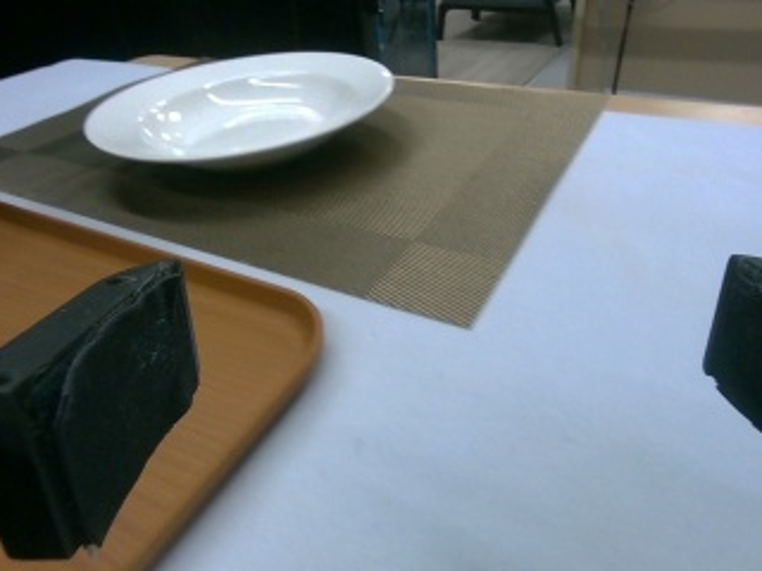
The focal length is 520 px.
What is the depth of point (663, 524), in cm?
14.7
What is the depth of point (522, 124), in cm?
38.8
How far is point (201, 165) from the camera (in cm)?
30.8
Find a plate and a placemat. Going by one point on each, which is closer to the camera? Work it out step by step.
Plate: at (244, 108), depth ≈ 42.5 cm
Placemat: at (434, 179), depth ≈ 32.8 cm
Compare the depths: 32.8 < 42.5
Closer to the camera: placemat
